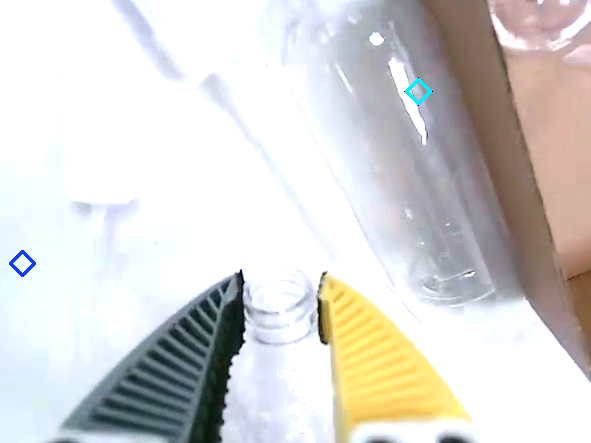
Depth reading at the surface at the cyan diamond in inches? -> 6
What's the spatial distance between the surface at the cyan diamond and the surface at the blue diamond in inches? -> 6
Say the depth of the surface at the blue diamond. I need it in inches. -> 7
